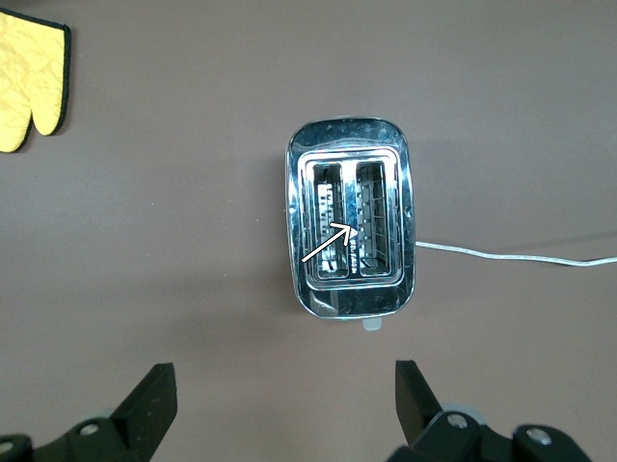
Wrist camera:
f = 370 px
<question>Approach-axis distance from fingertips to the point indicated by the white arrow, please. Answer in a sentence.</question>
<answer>I'd say 29.4 cm.</answer>
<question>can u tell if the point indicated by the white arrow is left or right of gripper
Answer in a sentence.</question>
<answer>Pretty sure it's right.</answer>
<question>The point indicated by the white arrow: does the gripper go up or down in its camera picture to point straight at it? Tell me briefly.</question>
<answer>In the picture, up.</answer>
